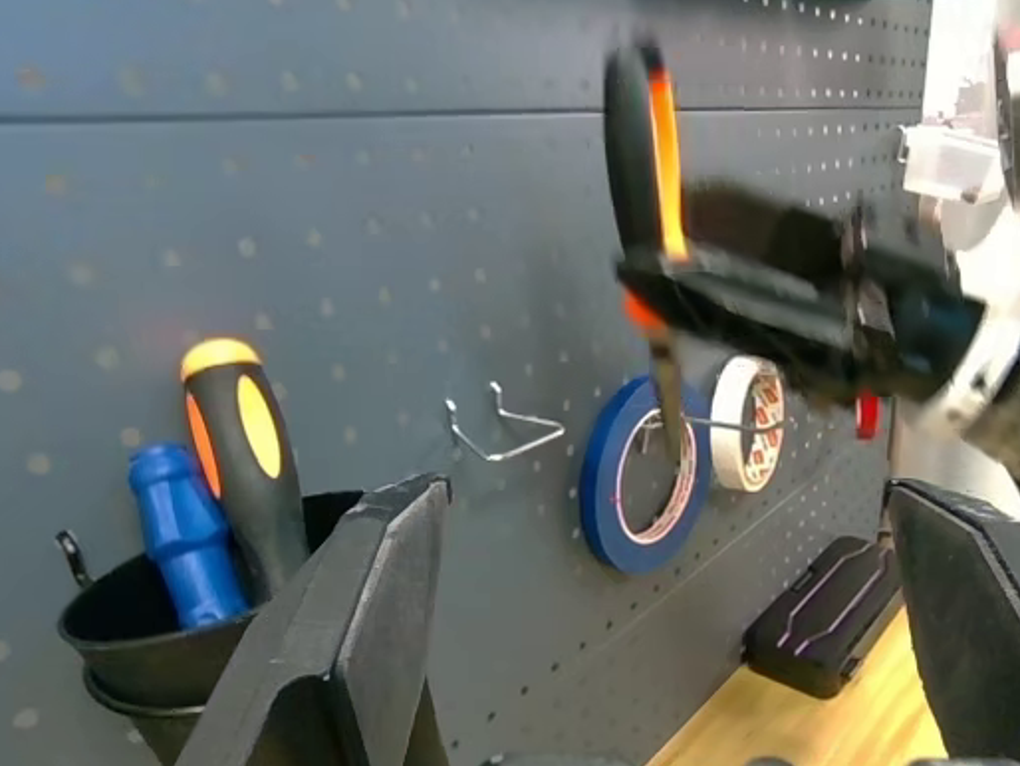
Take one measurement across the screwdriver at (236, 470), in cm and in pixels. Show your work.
True size ≈ 2.4 cm
Edge pixels: (207, 480), (290, 452)
Apparent size = √((290 - 207)² + (480 - 452)²) = 88 px
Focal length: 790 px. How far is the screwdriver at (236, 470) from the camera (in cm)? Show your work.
Distance = focal length · true size / apparent size = 790 · 2.4 / 88 = 21.5 cm
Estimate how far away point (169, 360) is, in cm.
24.0
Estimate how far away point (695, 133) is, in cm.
43.4
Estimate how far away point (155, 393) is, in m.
0.24
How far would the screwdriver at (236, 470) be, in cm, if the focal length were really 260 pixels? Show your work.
Distance = focal length · true size / apparent size = 260 · 2.4 / 88 = 7.1 cm
